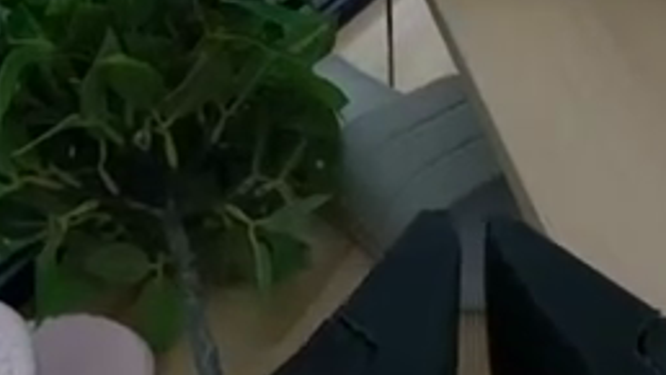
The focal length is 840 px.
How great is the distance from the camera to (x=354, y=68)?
1.811ft

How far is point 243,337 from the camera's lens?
424mm

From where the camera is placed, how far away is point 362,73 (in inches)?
21.58

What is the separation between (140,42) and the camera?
0.34 meters

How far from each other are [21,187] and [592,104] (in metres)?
0.22

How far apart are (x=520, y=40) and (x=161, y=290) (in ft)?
0.65

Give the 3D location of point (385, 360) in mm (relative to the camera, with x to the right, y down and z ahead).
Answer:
(4, 14, 68)

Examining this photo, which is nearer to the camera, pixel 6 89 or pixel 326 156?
pixel 6 89

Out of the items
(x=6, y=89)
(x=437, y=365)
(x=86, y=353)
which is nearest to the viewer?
(x=437, y=365)

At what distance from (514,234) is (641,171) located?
0.19m

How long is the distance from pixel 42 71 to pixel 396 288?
11.30 inches

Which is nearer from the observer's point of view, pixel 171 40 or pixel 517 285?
pixel 517 285

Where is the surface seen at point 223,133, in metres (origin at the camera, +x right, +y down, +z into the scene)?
(-0.048, -0.025, 0.378)

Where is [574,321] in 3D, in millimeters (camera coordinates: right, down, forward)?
(22, 12, 74)

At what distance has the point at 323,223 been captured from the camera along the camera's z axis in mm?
483

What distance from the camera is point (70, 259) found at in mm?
397

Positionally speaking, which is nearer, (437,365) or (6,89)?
(437,365)

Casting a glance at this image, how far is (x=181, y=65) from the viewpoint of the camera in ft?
1.12

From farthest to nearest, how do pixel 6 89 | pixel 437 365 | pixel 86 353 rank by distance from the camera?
pixel 86 353, pixel 6 89, pixel 437 365

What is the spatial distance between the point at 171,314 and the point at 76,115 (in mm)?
111

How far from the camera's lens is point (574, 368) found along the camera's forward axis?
0.230ft

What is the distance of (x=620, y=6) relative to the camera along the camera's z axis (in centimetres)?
35.1

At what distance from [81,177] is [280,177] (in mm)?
91
